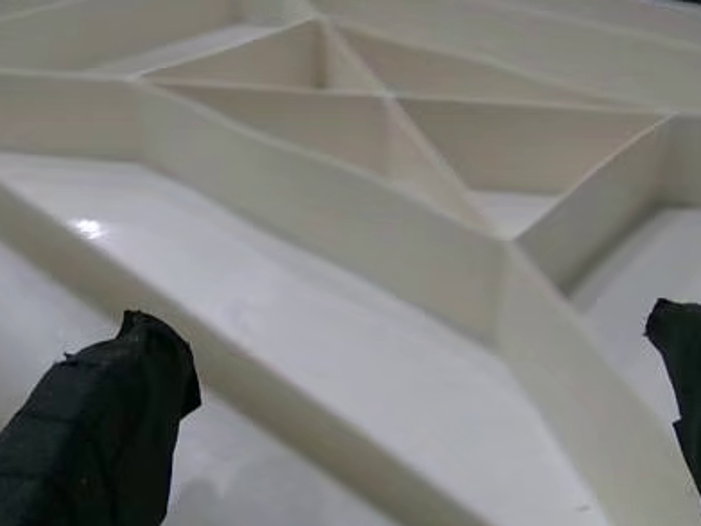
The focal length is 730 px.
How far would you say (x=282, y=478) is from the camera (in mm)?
125

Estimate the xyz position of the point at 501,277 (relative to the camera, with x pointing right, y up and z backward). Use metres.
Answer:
(0.038, -0.004, -0.185)

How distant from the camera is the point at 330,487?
0.124 metres

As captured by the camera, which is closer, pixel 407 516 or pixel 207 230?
pixel 407 516

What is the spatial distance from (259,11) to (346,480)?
0.368 metres

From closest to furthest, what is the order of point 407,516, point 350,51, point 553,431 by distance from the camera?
point 407,516, point 553,431, point 350,51

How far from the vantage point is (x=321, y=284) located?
221 millimetres

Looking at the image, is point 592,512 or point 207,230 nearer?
point 592,512

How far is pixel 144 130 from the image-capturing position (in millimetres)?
281

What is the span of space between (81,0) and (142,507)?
1.183 feet

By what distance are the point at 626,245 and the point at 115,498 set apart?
0.196m

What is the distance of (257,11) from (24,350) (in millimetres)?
329

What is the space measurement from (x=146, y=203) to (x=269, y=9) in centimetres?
21.8

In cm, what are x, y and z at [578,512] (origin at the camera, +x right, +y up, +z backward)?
(4.7, -5.1, -14.9)

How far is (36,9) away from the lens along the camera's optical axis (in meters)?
0.374

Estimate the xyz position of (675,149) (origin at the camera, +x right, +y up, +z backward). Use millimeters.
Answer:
(114, 39, -254)

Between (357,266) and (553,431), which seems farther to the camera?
(357,266)

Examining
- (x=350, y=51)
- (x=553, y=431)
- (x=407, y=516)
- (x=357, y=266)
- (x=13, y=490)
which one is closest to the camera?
(x=13, y=490)

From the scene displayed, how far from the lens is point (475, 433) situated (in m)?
0.170

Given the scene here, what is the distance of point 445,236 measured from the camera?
0.196 meters

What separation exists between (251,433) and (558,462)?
7.0 centimetres

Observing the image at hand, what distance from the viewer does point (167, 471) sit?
0.098m

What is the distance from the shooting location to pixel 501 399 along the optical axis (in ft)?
0.589
